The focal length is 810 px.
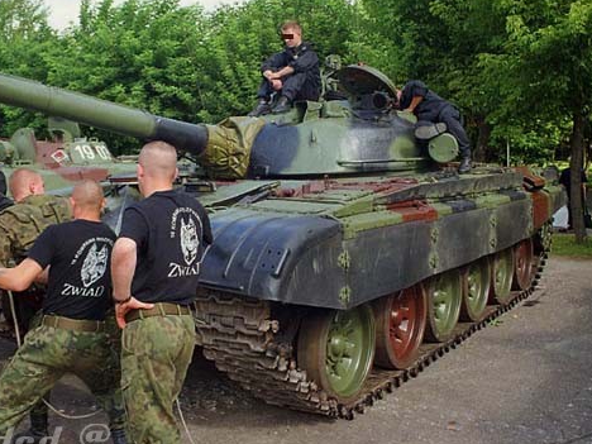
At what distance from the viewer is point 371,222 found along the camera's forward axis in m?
5.86

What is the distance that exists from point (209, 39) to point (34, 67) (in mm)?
6488

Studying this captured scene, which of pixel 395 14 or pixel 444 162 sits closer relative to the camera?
pixel 444 162

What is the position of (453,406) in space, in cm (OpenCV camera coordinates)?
(123, 144, 626)

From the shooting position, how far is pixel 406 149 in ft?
26.9

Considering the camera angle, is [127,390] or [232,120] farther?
[232,120]

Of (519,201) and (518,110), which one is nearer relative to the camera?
(519,201)

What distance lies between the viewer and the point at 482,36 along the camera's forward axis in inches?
599

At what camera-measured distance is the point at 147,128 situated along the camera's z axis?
6.56m

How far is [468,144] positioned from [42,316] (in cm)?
558

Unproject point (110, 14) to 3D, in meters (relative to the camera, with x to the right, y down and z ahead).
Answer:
(-5.65, -6.33, 24.67)

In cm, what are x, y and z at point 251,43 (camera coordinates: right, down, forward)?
(-138, -549, 2489)

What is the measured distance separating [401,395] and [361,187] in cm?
174

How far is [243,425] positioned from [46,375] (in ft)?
6.21

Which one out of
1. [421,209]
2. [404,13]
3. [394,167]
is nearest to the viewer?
[421,209]

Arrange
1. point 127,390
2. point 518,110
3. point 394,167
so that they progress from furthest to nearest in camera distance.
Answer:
point 518,110 > point 394,167 > point 127,390

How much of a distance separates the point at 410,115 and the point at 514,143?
59.6 ft

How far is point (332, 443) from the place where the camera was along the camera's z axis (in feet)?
18.1

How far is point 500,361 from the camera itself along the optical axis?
7553mm

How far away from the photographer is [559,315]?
31.1ft

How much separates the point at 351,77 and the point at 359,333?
3.08 meters

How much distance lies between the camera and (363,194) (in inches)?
243

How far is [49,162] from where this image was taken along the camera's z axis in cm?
1298
